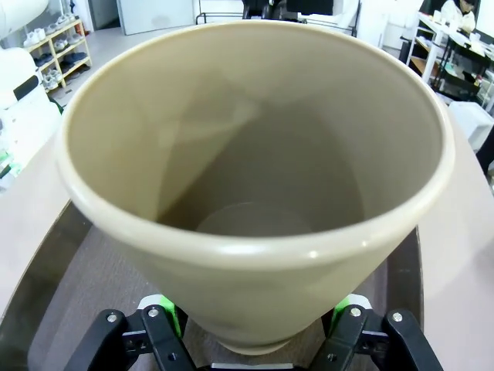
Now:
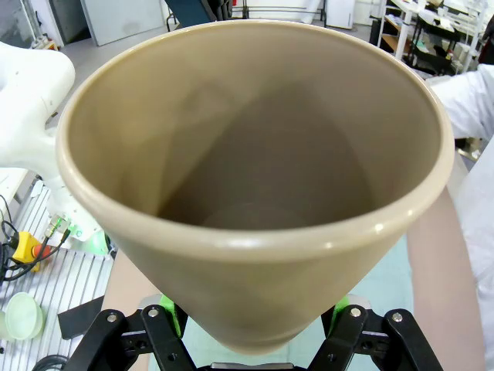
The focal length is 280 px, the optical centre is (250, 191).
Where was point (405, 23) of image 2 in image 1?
[435, 44]
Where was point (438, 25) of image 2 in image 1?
[469, 48]
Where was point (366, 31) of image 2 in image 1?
[395, 54]
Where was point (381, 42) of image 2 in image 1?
[410, 64]
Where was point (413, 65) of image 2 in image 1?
[440, 90]
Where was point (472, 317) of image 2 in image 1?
out of view
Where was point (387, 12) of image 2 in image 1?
[418, 34]
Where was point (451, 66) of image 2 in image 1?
[478, 97]
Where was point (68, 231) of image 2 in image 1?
[8, 167]
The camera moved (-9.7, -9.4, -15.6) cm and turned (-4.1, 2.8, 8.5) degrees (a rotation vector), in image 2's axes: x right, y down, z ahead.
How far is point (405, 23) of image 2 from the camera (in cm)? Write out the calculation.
In image 1: (435, 44)
Lens distortion: too large to triangulate
Depth by eye ≈ 185.7 cm
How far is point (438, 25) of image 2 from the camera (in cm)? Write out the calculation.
In image 1: (469, 48)
Lens distortion: too large to triangulate
Depth by eye ≈ 159.0 cm
